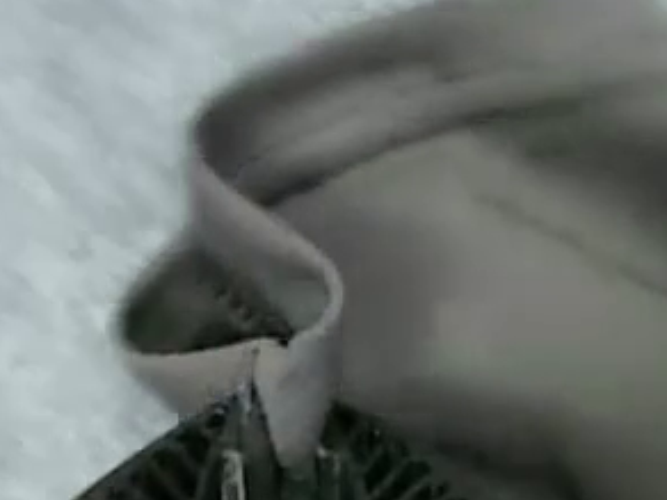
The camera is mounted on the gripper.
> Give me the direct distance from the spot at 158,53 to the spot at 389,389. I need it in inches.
2.3 inches
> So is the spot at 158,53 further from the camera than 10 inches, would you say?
no
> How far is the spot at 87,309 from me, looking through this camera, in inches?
6.0 inches
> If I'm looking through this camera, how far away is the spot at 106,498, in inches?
4.1 inches
